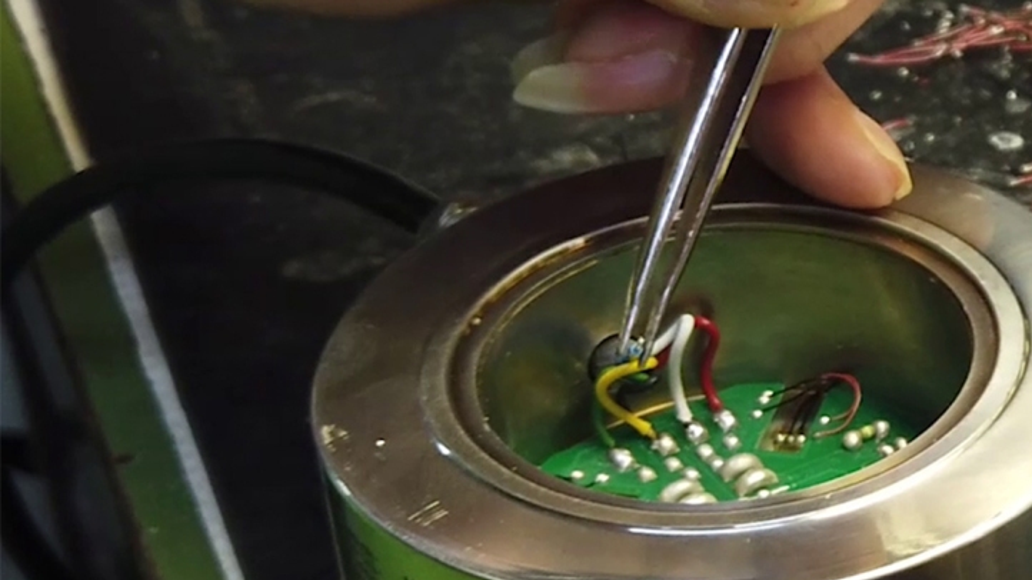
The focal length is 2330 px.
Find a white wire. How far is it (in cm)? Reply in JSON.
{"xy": [678, 367], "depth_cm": 25.5}
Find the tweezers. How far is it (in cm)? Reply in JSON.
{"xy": [693, 177], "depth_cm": 24.6}
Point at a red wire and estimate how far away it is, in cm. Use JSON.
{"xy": [709, 363], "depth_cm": 26.1}
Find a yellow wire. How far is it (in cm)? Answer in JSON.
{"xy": [611, 402], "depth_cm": 25.5}
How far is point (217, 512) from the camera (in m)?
0.298
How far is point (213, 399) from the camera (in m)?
0.317
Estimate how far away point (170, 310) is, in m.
0.340
